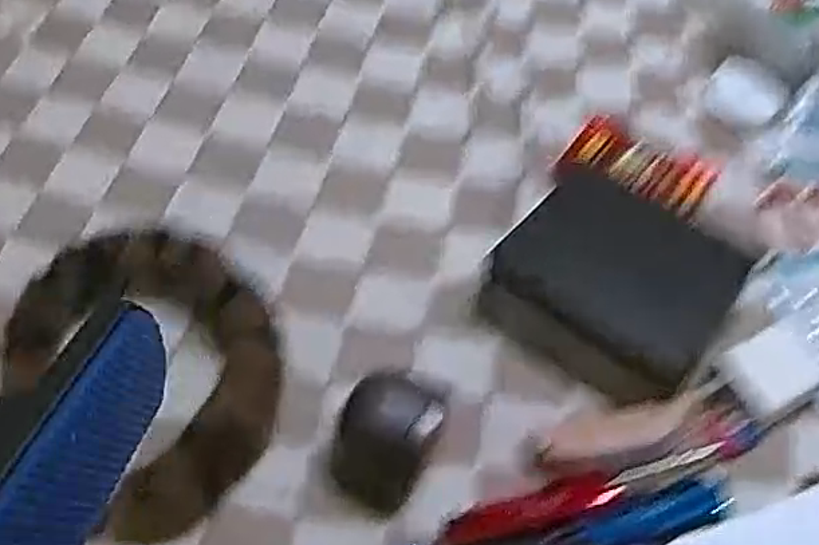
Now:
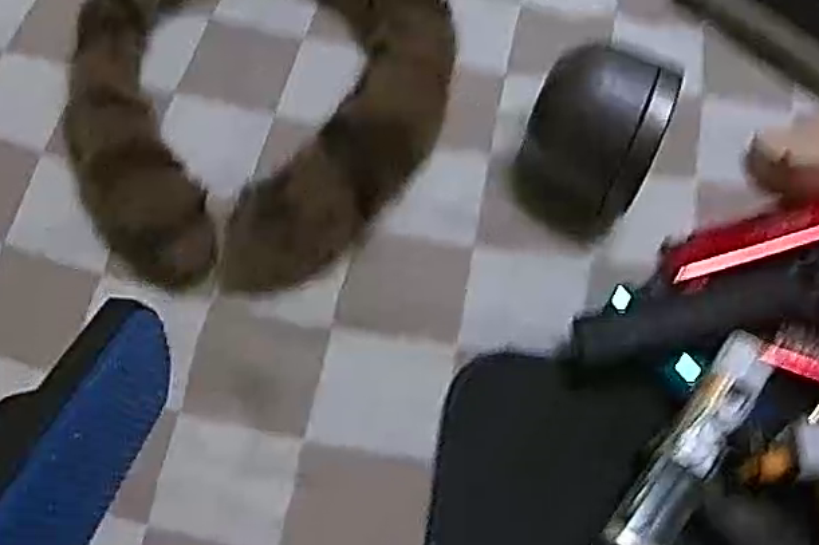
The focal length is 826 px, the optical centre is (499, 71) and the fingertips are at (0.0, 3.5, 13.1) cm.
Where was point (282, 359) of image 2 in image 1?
out of view
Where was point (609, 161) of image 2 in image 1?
[388, 465]
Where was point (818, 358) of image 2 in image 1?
out of view
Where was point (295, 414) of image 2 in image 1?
out of view
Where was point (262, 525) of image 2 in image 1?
out of view
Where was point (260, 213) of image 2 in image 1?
[136, 493]
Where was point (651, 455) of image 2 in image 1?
out of view
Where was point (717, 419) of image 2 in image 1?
out of view
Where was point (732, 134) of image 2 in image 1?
[511, 428]
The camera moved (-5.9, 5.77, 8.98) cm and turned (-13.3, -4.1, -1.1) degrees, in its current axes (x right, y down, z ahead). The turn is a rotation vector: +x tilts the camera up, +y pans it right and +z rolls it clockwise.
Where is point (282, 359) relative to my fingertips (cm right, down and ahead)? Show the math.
Match in image 1: out of view, so can't triangulate
Depth by eye ≈ 23.4 cm
Right of the camera ≈ -6.6 cm
Down from the camera ≈ 8.8 cm
Offset = (right, down, depth) - fingertips = (-6.6, 8.8, 23.4) - (0.0, 3.5, 13.1) = (-6.6, 5.3, 10.3) cm
Would closing now pinch that exact spot? no
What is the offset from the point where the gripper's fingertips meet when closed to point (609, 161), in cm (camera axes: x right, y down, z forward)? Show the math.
Match in image 1: (388, 465)
Lens distortion: too large to triangulate
Depth by eye ≈ 25.4 cm
Right of the camera = (x - centre x) · depth / focal length = (609 - 499) · 25.4 / 826 = 3.4 cm
Down from the camera = (y - centre y) · depth / focal length = (161 - 71) · 25.4 / 826 = 2.8 cm
Offset = (right, down, depth) - fingertips = (3.4, 2.8, 25.4) - (0.0, 3.5, 13.1) = (3.4, -0.7, 12.3) cm
Would closing now pinch that exact spot? no
